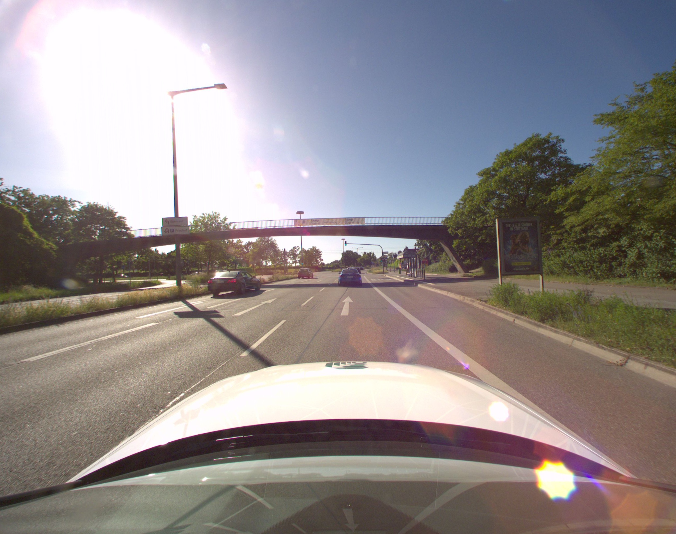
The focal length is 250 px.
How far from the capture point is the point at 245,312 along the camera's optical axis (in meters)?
9.26

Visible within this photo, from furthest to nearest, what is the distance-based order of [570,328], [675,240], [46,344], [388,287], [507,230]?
[388,287], [675,240], [507,230], [46,344], [570,328]

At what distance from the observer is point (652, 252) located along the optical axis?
430 inches

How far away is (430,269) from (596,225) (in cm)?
2670

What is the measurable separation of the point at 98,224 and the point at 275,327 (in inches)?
1817

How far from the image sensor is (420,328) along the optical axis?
6249 millimetres

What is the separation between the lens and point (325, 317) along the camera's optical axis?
7.91 metres

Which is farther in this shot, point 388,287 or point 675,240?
point 388,287

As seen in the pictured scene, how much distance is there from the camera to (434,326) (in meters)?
6.35

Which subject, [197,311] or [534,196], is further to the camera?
[534,196]

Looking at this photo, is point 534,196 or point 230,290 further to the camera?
point 534,196

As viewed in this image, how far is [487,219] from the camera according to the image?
19.6m

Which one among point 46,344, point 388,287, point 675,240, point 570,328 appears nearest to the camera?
point 570,328

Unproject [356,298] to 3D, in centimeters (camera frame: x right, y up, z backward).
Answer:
(69, -158, -1227)

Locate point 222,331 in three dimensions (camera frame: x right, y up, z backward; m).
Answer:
(-3.08, -1.67, -6.49)

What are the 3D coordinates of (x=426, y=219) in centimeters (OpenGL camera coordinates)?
(916, 497, -2782)

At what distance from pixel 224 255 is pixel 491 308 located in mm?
41218

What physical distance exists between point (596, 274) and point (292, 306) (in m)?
15.4

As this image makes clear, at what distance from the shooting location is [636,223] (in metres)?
10.3

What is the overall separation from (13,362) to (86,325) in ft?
12.6

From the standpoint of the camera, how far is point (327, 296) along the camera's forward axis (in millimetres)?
13560

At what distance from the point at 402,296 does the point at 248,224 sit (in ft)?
72.9

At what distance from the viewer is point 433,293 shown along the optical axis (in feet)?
43.0
